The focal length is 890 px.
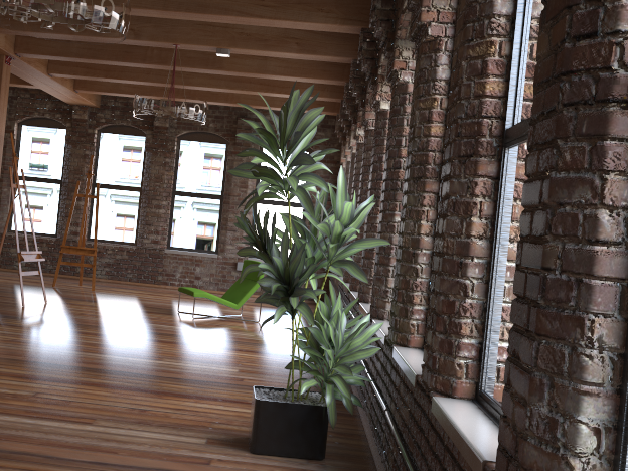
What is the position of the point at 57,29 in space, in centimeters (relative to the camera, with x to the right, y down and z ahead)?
(-163, -131, 554)

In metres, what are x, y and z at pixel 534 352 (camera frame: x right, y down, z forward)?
(0.52, 0.27, 2.15)

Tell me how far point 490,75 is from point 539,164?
130 cm

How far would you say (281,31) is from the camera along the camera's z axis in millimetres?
9444

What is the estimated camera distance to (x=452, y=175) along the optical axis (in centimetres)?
360

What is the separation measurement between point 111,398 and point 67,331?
10.3 ft

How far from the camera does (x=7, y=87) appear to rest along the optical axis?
36.4 ft

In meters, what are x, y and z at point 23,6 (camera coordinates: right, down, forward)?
(-1.60, -1.26, 4.79)

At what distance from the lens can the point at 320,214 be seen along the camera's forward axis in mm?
5412

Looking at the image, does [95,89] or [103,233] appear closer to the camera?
[95,89]

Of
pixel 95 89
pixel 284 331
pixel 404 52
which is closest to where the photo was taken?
pixel 404 52

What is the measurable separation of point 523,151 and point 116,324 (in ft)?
24.5

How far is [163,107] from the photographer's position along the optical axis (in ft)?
29.9

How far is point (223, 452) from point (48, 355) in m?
3.00

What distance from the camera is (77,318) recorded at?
33.1ft

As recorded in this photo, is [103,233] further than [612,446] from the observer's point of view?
Yes

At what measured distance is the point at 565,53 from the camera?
2.14 metres

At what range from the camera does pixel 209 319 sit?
37.6 ft

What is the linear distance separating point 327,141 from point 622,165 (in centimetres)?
1380

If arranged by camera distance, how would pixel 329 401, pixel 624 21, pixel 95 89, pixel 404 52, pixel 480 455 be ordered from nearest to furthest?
1. pixel 624 21
2. pixel 480 455
3. pixel 329 401
4. pixel 404 52
5. pixel 95 89

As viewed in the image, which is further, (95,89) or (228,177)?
(228,177)

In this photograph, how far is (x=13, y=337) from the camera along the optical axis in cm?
814

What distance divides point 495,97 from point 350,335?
1920 millimetres
